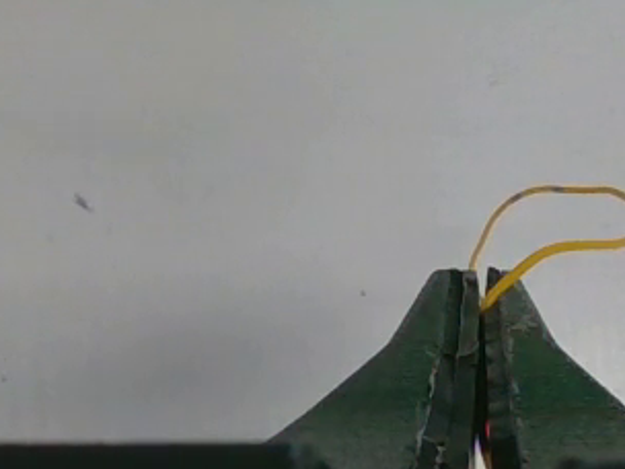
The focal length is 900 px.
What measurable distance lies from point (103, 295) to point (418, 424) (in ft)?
0.682

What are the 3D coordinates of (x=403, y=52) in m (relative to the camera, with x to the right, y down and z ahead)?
(0.030, -0.060, 0.291)

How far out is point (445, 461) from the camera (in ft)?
0.246

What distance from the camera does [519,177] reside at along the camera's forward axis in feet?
0.923

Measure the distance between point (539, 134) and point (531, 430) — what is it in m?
0.218

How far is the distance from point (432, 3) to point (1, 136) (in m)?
0.140

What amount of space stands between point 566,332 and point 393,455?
0.684 feet

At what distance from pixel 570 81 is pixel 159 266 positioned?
0.469 feet

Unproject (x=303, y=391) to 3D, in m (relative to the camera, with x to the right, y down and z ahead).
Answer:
(-0.001, 0.046, 0.271)

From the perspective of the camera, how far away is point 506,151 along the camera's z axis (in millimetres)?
283

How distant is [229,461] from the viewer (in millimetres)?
35

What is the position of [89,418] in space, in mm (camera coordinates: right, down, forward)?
(-61, 51, 272)

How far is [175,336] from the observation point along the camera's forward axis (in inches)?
10.86

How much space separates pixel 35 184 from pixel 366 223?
0.099 metres

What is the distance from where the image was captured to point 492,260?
10.89 inches

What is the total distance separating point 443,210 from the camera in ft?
0.919

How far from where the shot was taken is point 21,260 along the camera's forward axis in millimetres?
282

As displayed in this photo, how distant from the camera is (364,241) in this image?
279 millimetres
